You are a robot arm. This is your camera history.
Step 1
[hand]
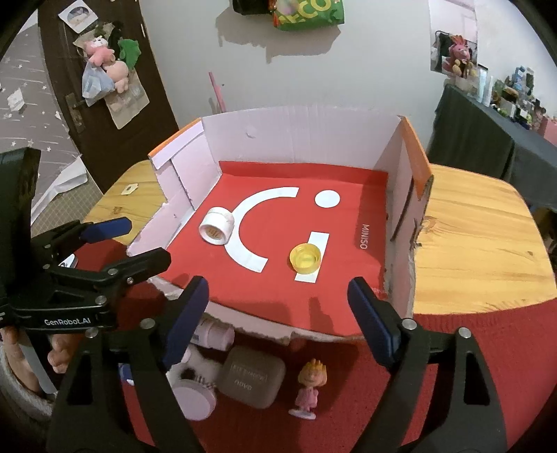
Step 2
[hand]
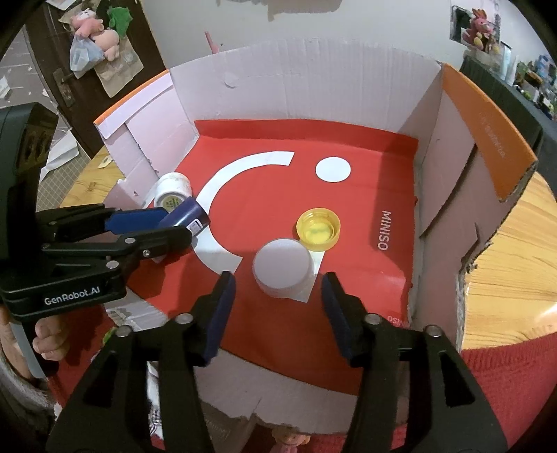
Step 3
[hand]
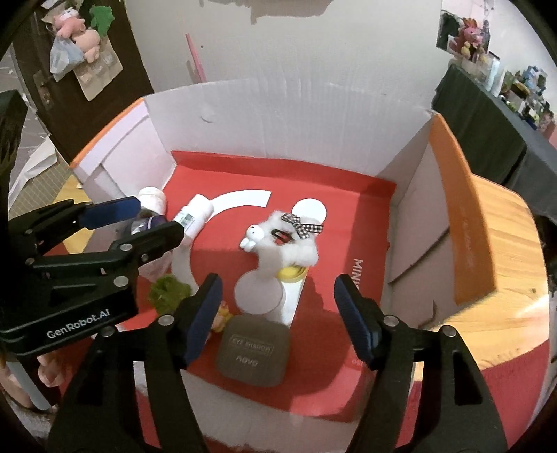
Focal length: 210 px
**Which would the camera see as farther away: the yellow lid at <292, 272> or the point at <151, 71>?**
the point at <151, 71>

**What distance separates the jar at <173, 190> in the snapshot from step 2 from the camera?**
around 16.8cm

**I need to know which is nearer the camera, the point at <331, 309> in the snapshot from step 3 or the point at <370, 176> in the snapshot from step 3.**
the point at <331, 309> in the snapshot from step 3

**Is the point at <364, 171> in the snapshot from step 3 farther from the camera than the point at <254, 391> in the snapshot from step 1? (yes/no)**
yes

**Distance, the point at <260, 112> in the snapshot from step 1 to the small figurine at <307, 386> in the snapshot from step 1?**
around 29.4cm

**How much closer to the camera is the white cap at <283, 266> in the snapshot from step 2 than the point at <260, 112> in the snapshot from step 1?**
10.7cm

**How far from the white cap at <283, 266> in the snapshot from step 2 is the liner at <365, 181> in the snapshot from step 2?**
around 10.2cm

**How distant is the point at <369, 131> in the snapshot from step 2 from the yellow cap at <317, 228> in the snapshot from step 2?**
around 10.8cm

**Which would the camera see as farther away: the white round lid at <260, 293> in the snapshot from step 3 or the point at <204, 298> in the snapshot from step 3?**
the white round lid at <260, 293> in the snapshot from step 3

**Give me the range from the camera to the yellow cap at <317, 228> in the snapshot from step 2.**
around 15.5cm

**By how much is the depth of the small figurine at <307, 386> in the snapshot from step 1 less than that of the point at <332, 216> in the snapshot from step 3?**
7.9cm

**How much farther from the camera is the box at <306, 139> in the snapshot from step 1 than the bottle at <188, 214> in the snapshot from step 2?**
9.9cm

